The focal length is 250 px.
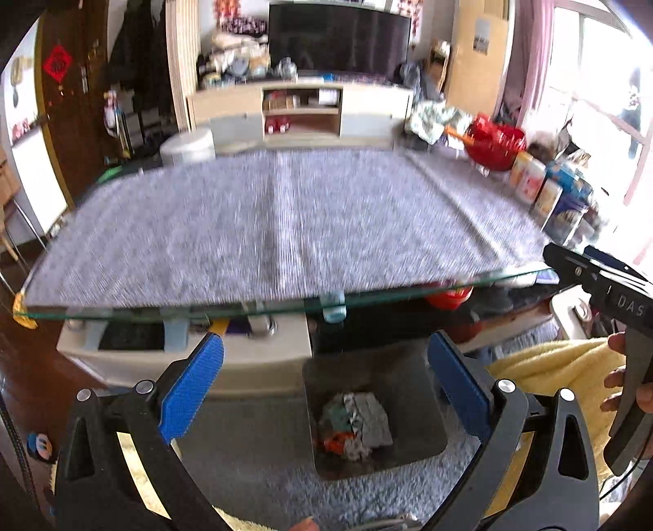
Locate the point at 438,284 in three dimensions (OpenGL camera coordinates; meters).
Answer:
(0.130, -0.025, -0.275)

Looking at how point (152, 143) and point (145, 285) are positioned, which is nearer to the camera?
point (145, 285)

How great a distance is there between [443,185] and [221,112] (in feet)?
4.776

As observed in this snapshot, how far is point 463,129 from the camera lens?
4.614ft

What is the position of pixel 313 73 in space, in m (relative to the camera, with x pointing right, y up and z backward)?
(-0.107, 1.410, -1.481)

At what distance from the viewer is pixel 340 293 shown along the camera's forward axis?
0.257 metres

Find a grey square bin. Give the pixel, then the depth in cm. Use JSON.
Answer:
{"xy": [424, 428], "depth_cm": 28.5}

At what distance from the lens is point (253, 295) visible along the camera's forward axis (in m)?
0.246

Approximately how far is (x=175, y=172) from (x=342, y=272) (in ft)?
1.454

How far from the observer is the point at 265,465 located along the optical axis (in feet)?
1.282

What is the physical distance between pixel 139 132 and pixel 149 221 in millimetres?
1961

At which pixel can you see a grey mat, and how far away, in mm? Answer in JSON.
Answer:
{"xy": [265, 228], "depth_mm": 323}

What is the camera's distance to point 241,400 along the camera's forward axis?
1.618 feet

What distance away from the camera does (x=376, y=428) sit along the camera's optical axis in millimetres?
432

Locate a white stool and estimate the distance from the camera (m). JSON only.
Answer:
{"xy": [188, 145], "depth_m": 1.039}

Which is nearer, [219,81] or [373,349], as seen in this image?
[373,349]

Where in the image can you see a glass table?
(183, 312)

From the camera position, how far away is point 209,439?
1.357 feet

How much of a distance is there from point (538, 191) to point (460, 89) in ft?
5.308

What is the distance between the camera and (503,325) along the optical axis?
568 mm

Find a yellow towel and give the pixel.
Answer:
(550,367)

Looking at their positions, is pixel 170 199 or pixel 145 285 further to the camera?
pixel 170 199
